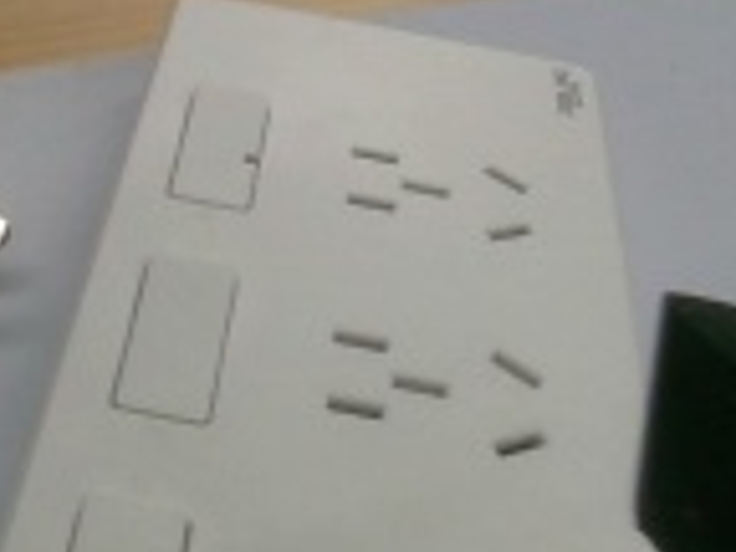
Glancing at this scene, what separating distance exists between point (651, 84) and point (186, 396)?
0.17 meters

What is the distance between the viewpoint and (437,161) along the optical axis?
20.2 cm

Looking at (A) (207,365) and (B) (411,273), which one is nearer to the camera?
(A) (207,365)

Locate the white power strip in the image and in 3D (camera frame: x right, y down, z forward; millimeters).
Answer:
(355,462), at (-2, 25, 152)

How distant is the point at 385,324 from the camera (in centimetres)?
17.1

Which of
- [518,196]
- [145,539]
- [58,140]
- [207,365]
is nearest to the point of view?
[145,539]

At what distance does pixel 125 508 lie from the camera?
0.448 ft

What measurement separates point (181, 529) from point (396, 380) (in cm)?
4.1

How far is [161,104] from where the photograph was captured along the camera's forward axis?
0.20 metres

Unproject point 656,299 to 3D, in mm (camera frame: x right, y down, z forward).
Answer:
(54, 5, 229)

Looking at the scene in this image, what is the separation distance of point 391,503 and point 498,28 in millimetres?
169

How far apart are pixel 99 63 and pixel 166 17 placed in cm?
6.0

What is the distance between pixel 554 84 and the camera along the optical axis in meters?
0.23

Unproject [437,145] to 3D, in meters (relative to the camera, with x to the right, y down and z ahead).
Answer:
(0.011, -0.023, 0.205)

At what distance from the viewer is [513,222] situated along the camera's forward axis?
0.638 feet

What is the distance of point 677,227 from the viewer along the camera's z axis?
0.25 m

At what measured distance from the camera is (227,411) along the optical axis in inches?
5.98
